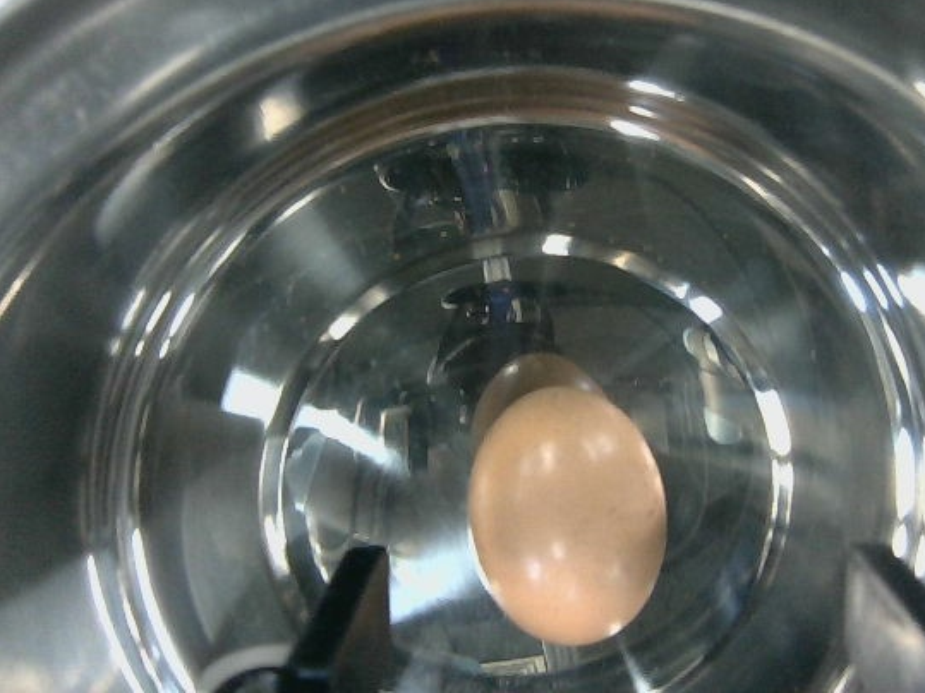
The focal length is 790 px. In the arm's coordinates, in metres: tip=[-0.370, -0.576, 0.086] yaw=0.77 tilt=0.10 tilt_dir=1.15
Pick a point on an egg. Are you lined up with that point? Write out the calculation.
Egg: at (565, 510)
Where the gripper would land: (612, 566)
Offset right in the picture ≈ -0.010 m
Offset up in the picture ≈ 0.013 m
Picture right, in the arm's axes = (cos(yaw), sin(yaw)) = (cos(0.77), sin(0.77)) = (0.718, 0.696)
Picture up, in the arm's axes = (-sin(yaw), cos(yaw)) = (-0.696, 0.718)
Move = offset right · picture right + offset up · picture up = -0.010 · (0.718, 0.696) + 0.013 · (-0.696, 0.718) = (-0.016, 0.002) m
New position = tip + move = (-0.370, -0.576) + (-0.016, 0.002) = (-0.386, -0.574) m
Length of the move = √((-0.016)² + 0.002²) = 0.016 m
Lined up (within 0.02 m)? 0.016 < 0.02, so yes
